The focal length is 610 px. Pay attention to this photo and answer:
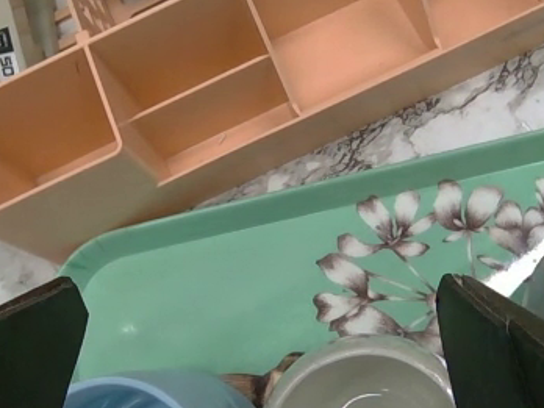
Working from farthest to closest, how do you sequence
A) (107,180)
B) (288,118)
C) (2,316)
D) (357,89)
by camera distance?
1. (288,118)
2. (357,89)
3. (107,180)
4. (2,316)

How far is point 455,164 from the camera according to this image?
1.052ft

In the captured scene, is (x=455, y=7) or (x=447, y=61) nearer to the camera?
(x=447, y=61)

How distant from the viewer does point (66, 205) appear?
297 millimetres

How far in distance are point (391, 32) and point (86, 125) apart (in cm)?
17.7

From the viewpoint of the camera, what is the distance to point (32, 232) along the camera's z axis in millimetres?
306

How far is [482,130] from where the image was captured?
0.335 meters

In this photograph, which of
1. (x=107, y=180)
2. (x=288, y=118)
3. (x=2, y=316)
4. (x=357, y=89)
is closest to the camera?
(x=2, y=316)

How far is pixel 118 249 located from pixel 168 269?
0.100ft

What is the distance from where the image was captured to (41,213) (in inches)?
11.60

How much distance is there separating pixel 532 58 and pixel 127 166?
0.756ft

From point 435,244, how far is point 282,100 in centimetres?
11.5

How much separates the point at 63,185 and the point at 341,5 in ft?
0.587

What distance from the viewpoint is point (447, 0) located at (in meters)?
0.362

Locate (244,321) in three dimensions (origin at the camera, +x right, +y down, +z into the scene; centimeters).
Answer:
(-1.4, 6.2, 32.3)

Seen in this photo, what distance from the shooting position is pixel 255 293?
1.071 feet

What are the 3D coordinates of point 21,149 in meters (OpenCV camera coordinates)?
(-0.140, -0.030, 0.345)

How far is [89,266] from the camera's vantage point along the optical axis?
344mm

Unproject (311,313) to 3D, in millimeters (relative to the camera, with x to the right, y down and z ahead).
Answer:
(21, 57, 317)

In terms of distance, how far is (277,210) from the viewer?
1.094ft

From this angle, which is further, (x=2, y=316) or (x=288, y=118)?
(x=288, y=118)

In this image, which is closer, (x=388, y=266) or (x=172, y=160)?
(x=388, y=266)

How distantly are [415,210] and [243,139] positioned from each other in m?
0.103
